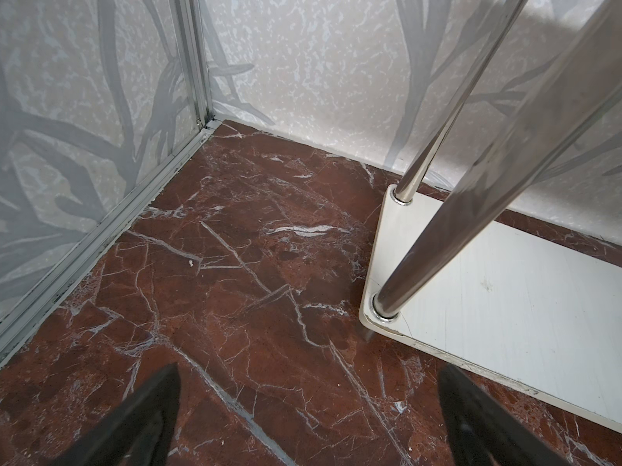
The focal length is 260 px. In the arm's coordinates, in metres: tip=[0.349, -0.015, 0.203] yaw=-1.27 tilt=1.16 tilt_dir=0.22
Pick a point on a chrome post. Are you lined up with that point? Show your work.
Chrome post: at (583, 84)
Spot straight below the gripper: (272, 433)
Offset right in the picture ~ 0.085 m
Offset up in the picture ~ 0.074 m
Picture right, in the arm's axes = (cos(yaw), sin(yaw)) = (cos(-1.27), sin(-1.27)) = (0.296, -0.955)
Picture up, in the arm's axes = (-sin(yaw), cos(yaw)) = (0.955, 0.296)
Move = offset right * picture right + offset up * picture up = 0.085 * (0.296, -0.955) + 0.074 * (0.955, 0.296) = (0.096, -0.059) m
Target = tip + move = (0.349, -0.015) + (0.096, -0.059) = (0.445, -0.074) m
Distance to move = sqrt(0.096**2 + (-0.059)**2) = 0.113 m
Lined up (within 0.02 m)? 0.113 >= 0.02, so no
